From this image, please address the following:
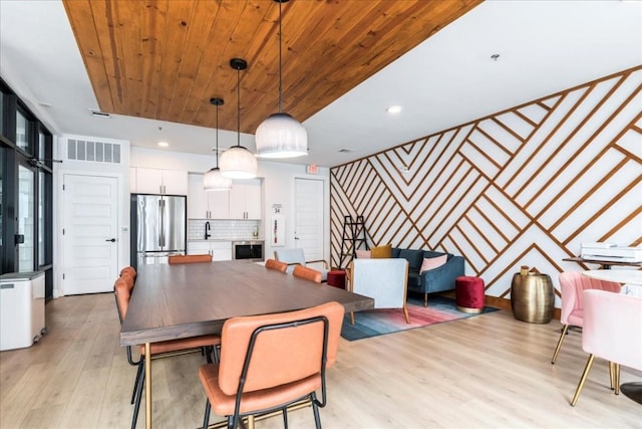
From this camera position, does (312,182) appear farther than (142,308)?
Yes

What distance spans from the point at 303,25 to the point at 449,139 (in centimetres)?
349

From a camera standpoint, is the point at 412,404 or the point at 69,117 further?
the point at 69,117

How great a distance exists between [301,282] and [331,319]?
938mm

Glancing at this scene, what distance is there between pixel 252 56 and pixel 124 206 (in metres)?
4.14

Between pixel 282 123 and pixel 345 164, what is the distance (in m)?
5.69

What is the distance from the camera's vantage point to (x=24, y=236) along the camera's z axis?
3727 mm

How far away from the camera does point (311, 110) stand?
3.59 m

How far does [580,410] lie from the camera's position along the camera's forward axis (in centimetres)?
190

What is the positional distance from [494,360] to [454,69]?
2.54 m

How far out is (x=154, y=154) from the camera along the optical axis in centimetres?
588

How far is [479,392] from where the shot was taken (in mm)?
2107

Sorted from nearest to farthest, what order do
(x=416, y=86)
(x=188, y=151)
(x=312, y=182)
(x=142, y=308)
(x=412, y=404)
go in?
(x=142, y=308) → (x=412, y=404) → (x=416, y=86) → (x=188, y=151) → (x=312, y=182)

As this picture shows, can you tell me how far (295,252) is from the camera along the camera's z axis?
4695 millimetres

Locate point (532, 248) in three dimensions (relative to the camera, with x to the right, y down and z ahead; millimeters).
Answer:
(2517, 407, 3863)

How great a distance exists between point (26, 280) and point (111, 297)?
7.18 feet

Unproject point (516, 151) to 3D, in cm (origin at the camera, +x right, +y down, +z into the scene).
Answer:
(243, -79, 404)

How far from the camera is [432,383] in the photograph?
2.24 m

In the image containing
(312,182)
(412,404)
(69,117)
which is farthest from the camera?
(312,182)

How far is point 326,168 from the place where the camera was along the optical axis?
7.84 meters

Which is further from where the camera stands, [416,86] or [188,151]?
[188,151]

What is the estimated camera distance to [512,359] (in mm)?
2629

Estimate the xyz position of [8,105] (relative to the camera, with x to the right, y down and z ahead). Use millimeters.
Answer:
(-3175, -1101, 3293)
